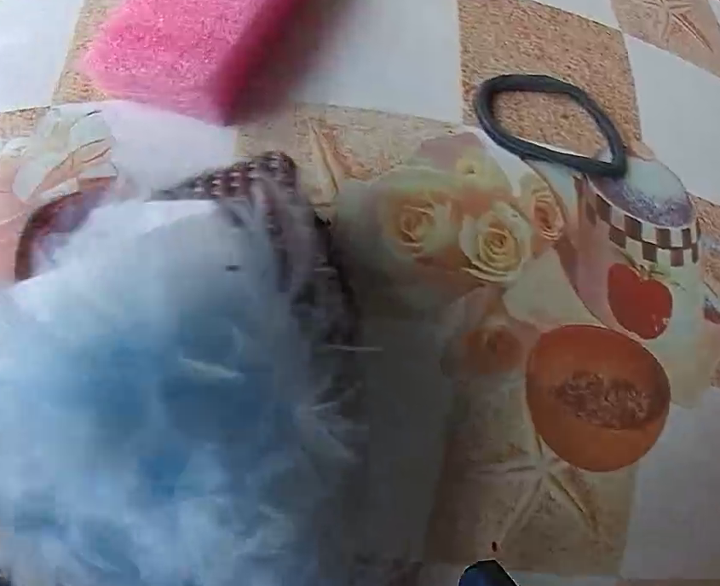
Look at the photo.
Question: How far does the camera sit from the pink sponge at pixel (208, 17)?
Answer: 13.3 centimetres

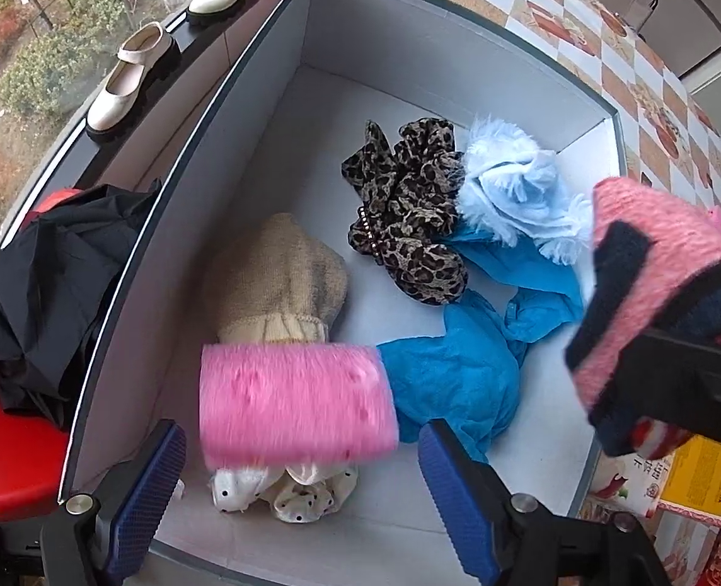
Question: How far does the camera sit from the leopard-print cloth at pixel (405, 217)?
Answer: 20.2 centimetres

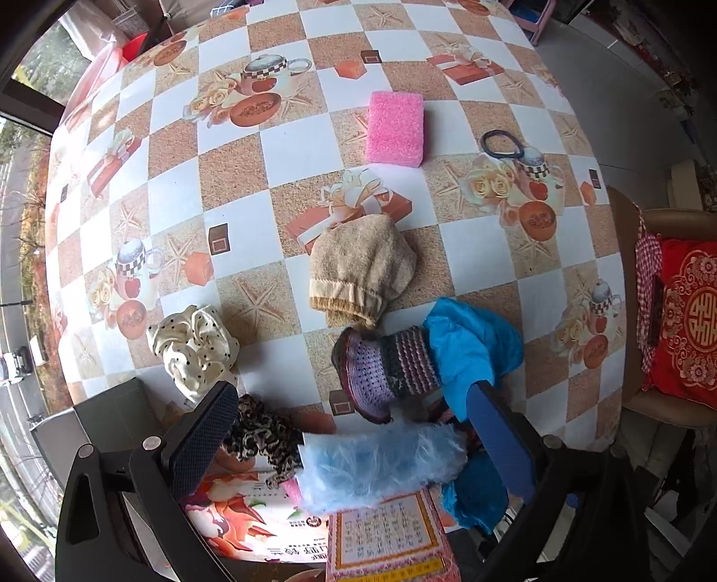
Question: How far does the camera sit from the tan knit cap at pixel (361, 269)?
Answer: 18.2 centimetres

